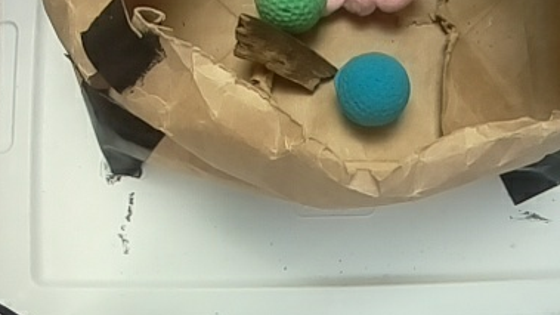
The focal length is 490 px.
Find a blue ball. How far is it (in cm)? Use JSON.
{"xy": [374, 89], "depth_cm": 25.0}
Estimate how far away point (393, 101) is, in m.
0.253
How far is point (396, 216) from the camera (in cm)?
28.0
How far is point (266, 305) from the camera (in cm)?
27.7
